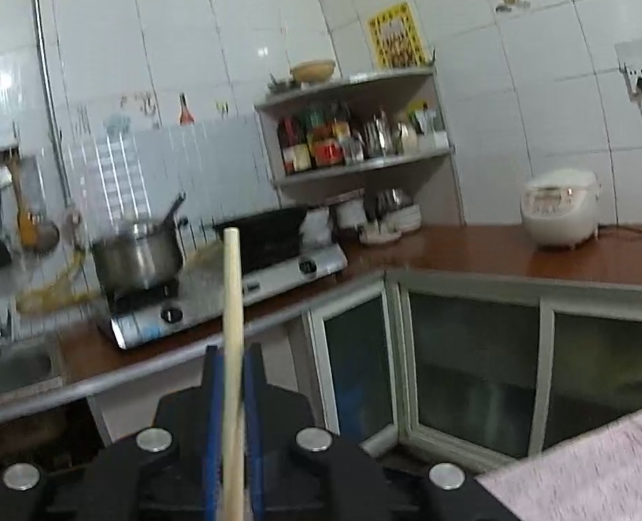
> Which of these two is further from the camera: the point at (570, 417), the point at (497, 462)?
point at (497, 462)
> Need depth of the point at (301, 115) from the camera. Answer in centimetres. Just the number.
171
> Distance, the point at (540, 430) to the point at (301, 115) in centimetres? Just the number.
144
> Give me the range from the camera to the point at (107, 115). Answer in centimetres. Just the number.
132
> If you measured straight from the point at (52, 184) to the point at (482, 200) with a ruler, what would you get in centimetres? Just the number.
158
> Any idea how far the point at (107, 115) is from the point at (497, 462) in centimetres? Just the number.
174
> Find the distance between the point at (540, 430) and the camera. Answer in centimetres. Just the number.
100
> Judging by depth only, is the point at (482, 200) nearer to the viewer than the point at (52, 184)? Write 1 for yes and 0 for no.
0
